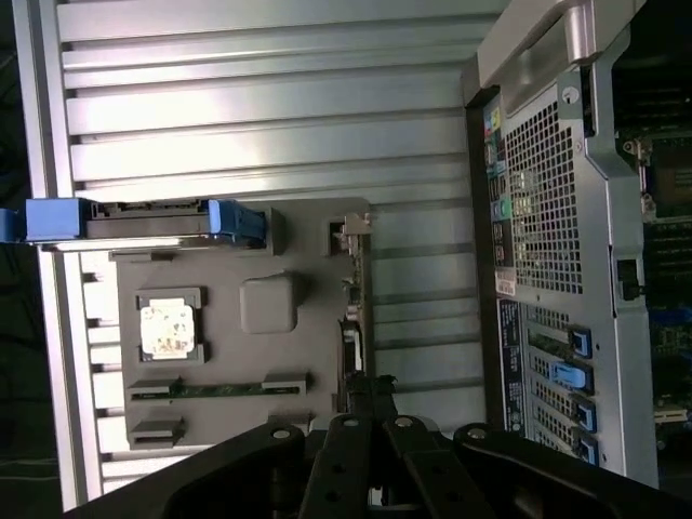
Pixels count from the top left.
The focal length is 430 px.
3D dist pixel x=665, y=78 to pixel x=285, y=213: 336 mm.
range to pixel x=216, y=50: 364 mm.
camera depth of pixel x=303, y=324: 365 mm.
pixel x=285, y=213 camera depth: 364 mm.
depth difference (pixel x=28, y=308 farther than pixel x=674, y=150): 878 mm.
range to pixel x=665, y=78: 350 mm.
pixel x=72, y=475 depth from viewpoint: 372 mm.
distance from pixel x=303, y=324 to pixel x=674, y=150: 345 mm.
